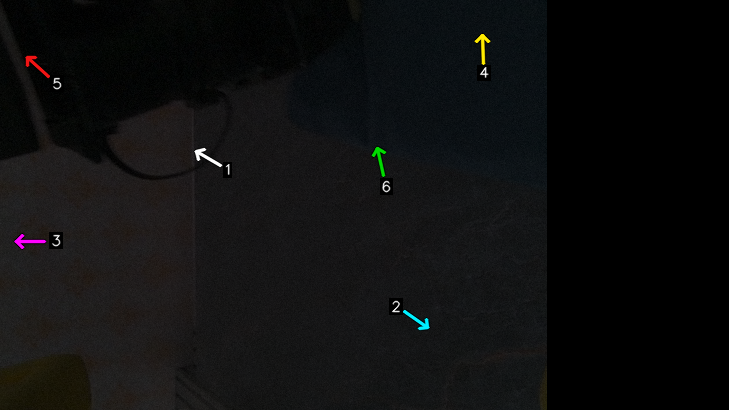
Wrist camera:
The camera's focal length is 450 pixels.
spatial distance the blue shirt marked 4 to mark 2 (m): 0.218
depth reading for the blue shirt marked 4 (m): 0.258
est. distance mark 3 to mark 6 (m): 0.607
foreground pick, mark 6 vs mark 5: mark 5
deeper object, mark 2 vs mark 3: mark 3
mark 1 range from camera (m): 0.742
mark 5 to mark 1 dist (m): 0.543
